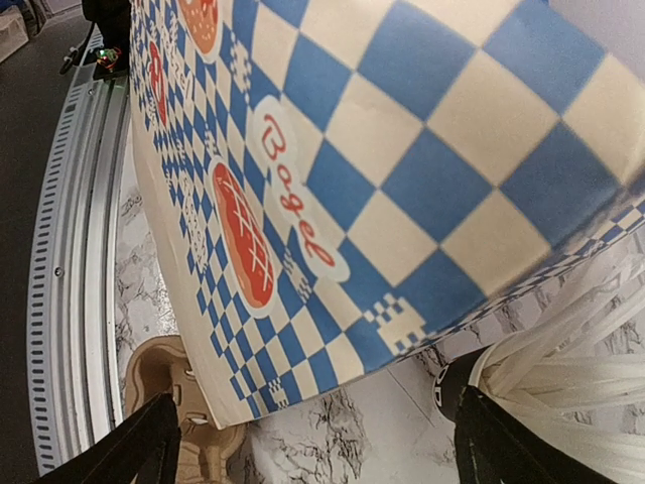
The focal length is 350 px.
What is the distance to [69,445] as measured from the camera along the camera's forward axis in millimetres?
252

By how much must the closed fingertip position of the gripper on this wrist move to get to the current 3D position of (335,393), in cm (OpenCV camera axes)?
(1.8, 8.7, 20.0)

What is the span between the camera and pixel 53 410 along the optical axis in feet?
0.863

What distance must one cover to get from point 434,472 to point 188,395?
9.60 inches

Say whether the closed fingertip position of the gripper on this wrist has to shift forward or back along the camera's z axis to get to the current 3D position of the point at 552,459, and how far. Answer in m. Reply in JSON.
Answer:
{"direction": "back", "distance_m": 0.042}

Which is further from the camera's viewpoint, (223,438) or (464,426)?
(223,438)

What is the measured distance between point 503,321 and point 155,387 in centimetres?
34.8

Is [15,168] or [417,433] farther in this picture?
[15,168]

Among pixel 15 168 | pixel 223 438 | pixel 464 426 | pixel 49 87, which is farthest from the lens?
pixel 49 87

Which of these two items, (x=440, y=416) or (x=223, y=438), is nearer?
(x=223, y=438)

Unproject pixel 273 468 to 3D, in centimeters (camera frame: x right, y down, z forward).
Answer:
(-3.7, 20.5, 26.5)

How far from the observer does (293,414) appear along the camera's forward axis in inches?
11.23

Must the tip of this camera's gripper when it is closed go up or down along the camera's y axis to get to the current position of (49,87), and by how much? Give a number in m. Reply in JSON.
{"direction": "up", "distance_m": 0.304}

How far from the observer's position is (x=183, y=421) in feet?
0.880

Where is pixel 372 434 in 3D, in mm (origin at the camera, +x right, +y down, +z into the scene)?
(53, 177, 281)

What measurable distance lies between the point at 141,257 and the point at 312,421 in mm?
233

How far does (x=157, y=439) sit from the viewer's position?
0.077 metres

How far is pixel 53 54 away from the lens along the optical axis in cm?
45.4

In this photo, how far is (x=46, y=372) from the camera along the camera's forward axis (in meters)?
0.277

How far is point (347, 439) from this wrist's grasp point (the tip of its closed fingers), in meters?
0.227

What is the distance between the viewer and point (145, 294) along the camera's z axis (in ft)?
1.036

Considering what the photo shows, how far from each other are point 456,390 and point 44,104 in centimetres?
65.4

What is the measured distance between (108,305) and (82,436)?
0.470 ft

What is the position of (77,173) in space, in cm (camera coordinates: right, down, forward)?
(-29.8, -8.3, 36.2)

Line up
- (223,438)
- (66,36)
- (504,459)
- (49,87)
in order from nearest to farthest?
(504,459) < (223,438) < (49,87) < (66,36)

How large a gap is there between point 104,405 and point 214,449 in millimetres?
131

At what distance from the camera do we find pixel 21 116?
398 millimetres
